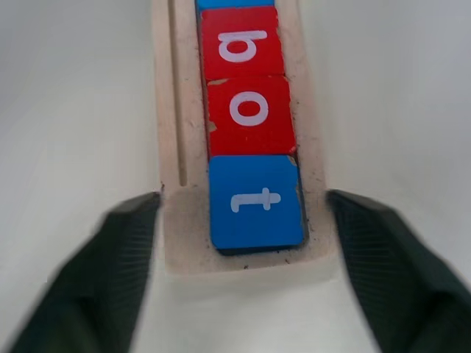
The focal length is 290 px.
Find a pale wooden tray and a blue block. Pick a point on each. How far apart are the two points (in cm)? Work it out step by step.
Pale wooden tray: pixel (190, 253), depth ≈ 9.6 cm
Blue block: pixel (254, 198), depth ≈ 9.4 cm
Gap in the image plane ≈ 2.8 cm
Depth gap = 9.6 − 9.4 = 0.2 cm
Total distance = √(gap in the image plane² + depth gap²) = √(2.8² + 0.2²) = 2.8 cm
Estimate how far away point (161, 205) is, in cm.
9.9
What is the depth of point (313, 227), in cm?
9.8
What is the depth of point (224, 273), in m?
0.11
